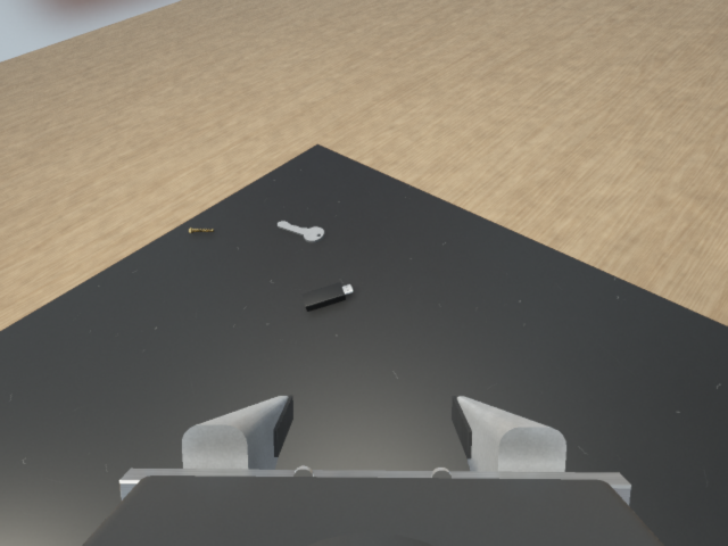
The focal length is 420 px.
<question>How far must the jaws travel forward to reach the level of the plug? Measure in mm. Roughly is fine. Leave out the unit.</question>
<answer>157</answer>
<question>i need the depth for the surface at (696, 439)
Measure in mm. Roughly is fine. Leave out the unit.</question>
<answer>221</answer>
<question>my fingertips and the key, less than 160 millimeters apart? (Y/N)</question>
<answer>N</answer>
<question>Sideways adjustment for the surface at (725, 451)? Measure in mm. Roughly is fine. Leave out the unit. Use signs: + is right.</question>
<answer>183</answer>
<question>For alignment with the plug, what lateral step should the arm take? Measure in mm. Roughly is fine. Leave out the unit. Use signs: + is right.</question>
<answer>-35</answer>
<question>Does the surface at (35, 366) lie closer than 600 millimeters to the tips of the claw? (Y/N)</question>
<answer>Y</answer>
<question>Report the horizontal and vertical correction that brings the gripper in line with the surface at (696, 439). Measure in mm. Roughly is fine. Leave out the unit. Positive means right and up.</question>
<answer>[173, -43]</answer>
